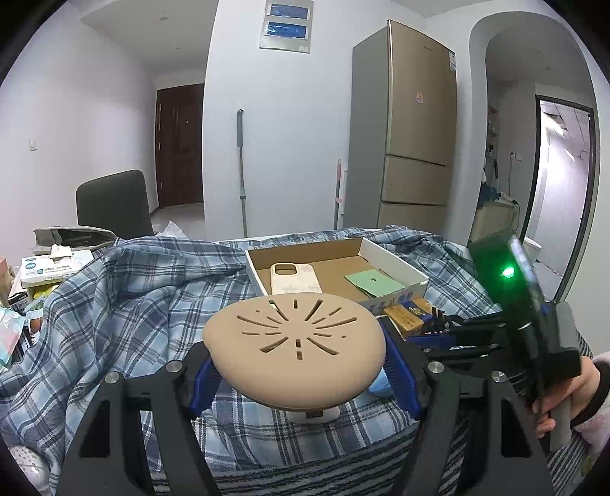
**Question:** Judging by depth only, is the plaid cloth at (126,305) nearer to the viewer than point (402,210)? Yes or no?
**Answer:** Yes

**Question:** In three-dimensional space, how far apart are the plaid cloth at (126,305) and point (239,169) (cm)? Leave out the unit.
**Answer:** 125.2

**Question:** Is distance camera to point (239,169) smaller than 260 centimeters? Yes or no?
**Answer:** Yes

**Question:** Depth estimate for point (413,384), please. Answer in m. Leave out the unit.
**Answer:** 0.065

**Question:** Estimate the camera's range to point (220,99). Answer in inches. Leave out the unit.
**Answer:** 43.7

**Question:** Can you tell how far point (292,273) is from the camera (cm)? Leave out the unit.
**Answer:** 39.4

